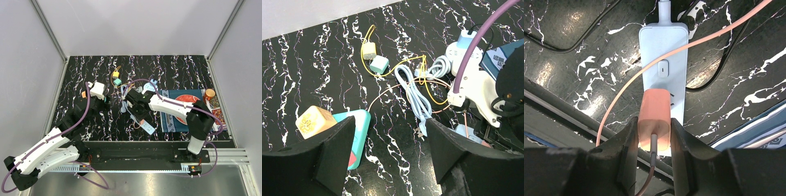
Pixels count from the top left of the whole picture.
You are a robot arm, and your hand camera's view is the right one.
(1) Length of the straight line joining the small oval switch located at <663, 68> and the salmon plug located at <655, 108>, in meters? Roughly is fine.
Solution: 0.04
(2) How far off is the pale-blue power strip located at <662, 45> from whoever took this picture, in meters? Roughly is fine.
Solution: 0.14
(3) Let me know how far beyond the small oval switch located at <663, 68> the spot at <780, 106> sits along the viewing direction. (in meters) Roughly is fine.
Solution: 0.06
(4) Which is nearer to the camera, would you say: the spot at <568, 129> or the spot at <670, 43>?
Solution: spot at <670, 43>
(5) Estimate the camera's range to the salmon plug located at <655, 108>. (in meters) Roughly is fine.
Solution: 0.13
(6) What distance separates the spot at <773, 57> from the camera, in meters? Roughly is fine.
Solution: 0.17
